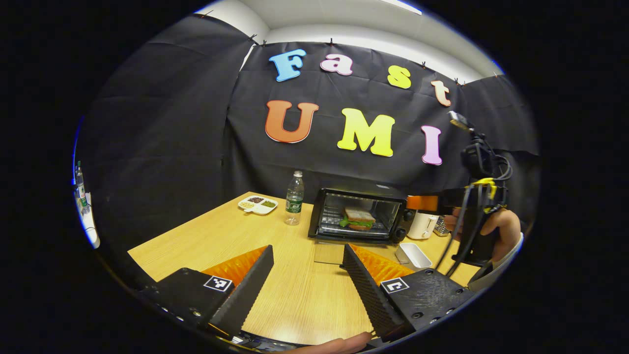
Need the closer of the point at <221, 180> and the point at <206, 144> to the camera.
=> point at <206, 144>
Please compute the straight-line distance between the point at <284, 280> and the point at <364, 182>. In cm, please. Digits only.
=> 71.8
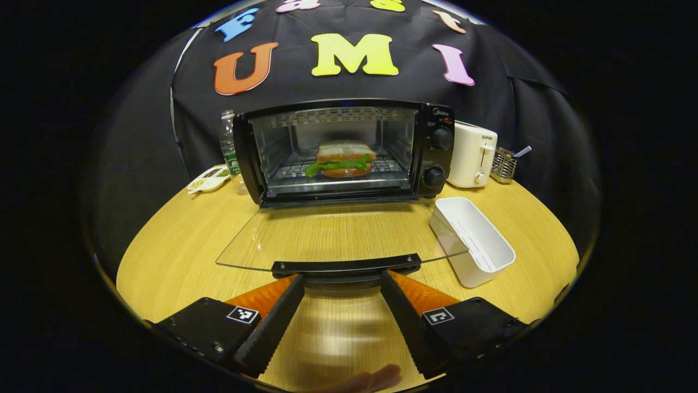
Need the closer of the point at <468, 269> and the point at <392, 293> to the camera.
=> point at <392, 293>
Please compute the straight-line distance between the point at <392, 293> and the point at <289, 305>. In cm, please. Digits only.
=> 7.6
